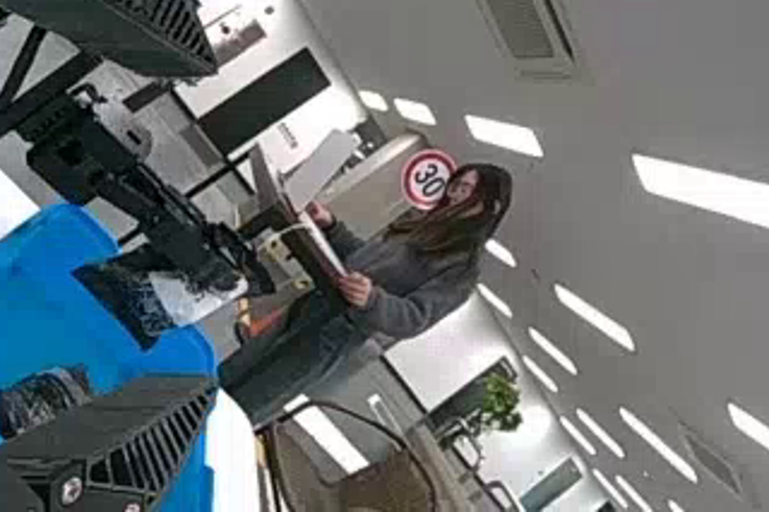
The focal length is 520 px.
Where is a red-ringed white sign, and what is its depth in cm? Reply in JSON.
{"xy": [431, 167], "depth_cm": 406.9}
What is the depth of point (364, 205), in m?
5.924
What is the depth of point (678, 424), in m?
5.030
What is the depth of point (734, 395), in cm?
386.9
